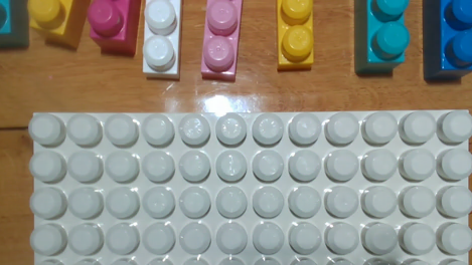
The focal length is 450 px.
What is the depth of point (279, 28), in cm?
40.5
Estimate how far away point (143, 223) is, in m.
0.395
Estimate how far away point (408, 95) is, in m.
0.422
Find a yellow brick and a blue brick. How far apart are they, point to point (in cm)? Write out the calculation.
Yellow brick: pixel (57, 15), depth ≈ 37.7 cm
Blue brick: pixel (453, 39), depth ≈ 37.6 cm
Difference across the image ≈ 32.6 cm
Depth difference = 37.7 - 37.6 = 0.1 cm
Distance = √(difference across the image² + depth difference²) = √(32.6² + 0.1²) = 32.6 cm
